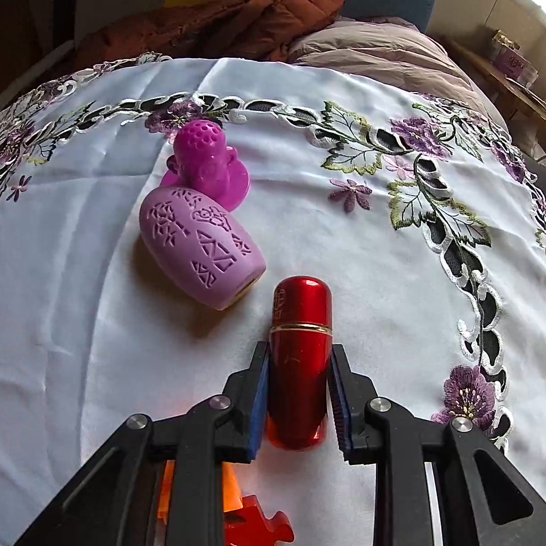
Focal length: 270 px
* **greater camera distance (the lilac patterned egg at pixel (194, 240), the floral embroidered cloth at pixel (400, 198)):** The floral embroidered cloth.
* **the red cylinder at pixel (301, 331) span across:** 23 mm.
